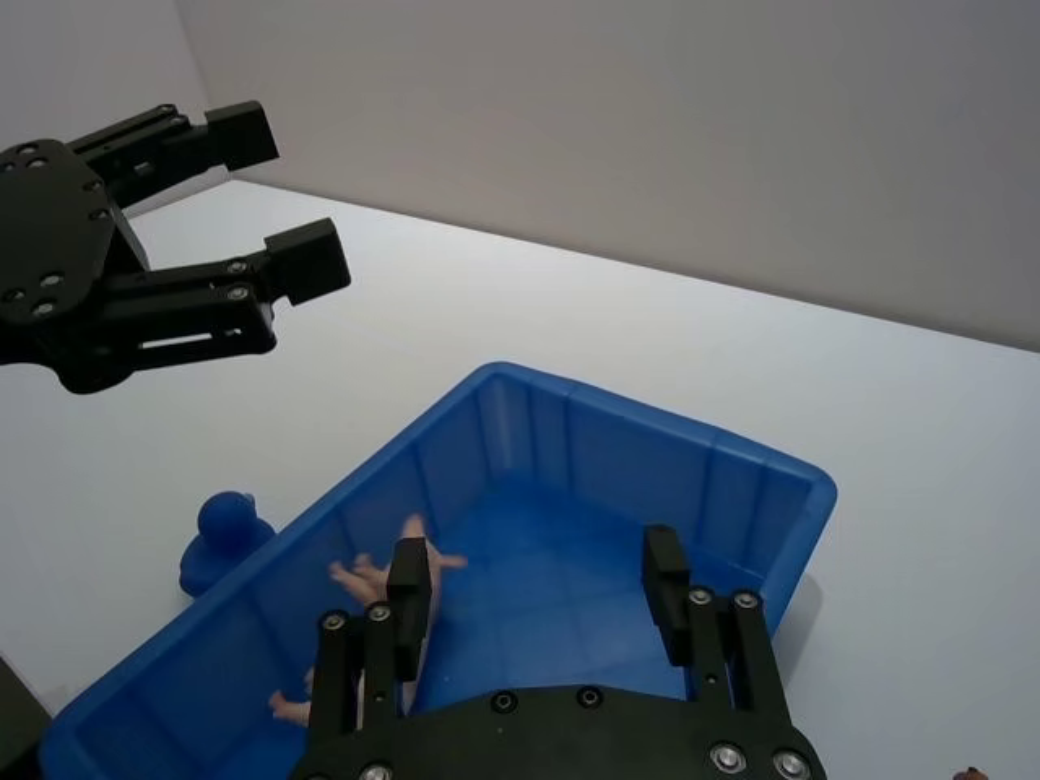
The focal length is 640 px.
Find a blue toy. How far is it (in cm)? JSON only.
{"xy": [233, 532], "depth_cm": 30.9}
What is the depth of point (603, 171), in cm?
53.3
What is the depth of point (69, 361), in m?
0.156
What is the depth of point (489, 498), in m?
0.353
